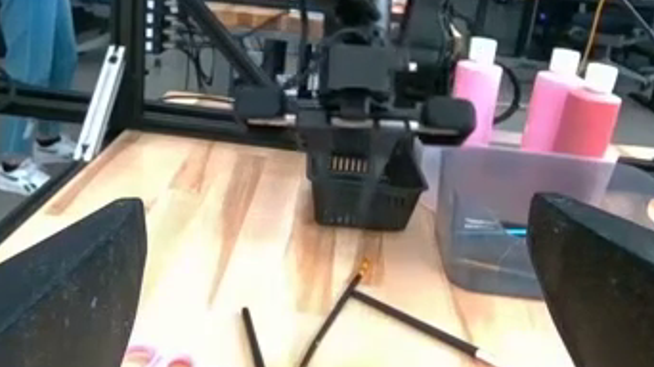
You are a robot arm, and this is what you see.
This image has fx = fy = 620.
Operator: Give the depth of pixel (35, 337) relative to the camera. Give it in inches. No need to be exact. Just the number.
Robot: 3
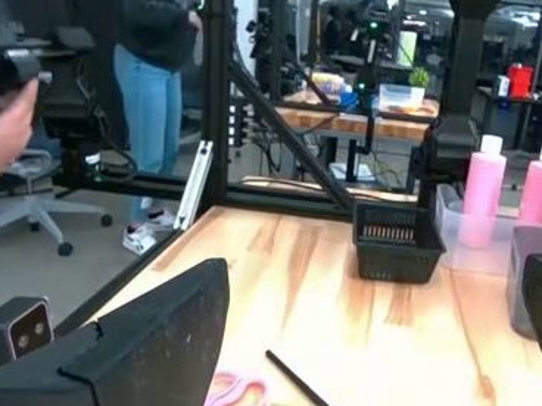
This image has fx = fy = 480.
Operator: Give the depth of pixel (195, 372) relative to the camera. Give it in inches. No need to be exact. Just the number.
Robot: 4
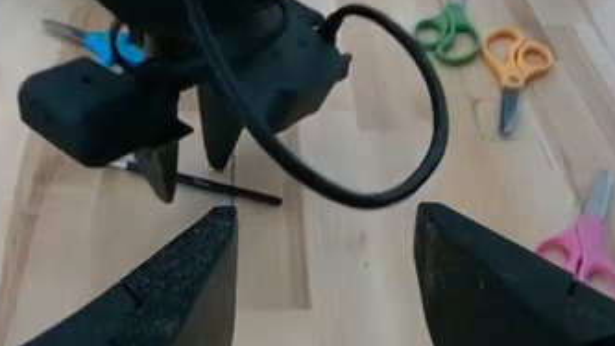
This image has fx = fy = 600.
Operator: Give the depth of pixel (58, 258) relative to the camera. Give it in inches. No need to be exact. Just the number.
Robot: 14
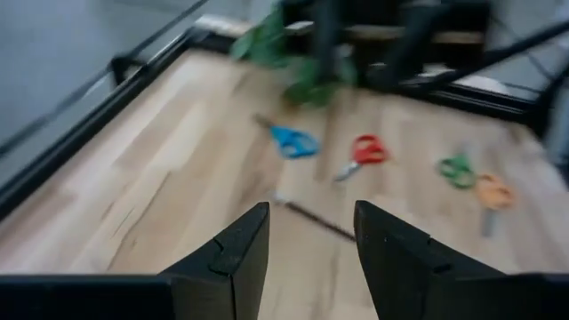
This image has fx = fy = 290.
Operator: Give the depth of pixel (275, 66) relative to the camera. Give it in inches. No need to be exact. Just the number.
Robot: 19
